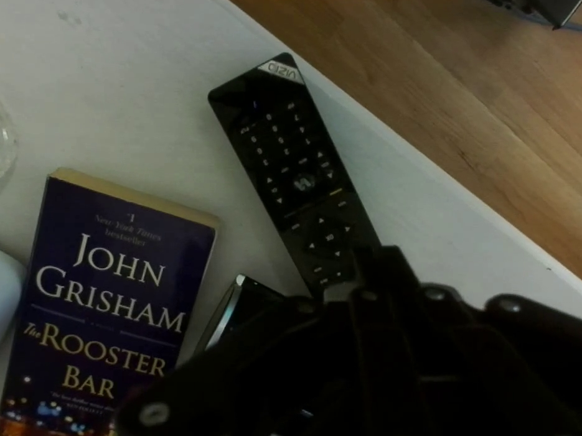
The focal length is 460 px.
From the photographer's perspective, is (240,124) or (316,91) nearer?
(240,124)

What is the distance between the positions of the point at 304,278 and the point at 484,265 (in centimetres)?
13.0

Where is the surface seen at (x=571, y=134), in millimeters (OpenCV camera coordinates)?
(577, -173, 933)

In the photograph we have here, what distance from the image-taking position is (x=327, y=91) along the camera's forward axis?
289 millimetres

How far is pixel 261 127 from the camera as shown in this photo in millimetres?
266

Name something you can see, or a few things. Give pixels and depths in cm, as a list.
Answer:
- paperback book (107, 292): 28.7 cm
- black remote (297, 174): 27.4 cm

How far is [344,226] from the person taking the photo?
282 mm

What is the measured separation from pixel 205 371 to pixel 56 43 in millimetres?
261

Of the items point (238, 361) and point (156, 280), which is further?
point (156, 280)

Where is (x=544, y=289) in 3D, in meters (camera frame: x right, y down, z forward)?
(0.181, 0.051, 0.323)

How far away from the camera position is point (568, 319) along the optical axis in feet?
0.372

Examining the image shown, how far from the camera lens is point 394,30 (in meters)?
0.890

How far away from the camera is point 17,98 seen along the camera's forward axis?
0.942 ft

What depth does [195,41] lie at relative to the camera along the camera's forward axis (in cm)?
28.0

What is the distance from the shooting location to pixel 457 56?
901 millimetres

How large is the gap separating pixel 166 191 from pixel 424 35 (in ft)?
2.498

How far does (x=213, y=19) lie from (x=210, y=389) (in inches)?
9.60

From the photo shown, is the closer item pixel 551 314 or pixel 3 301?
pixel 551 314
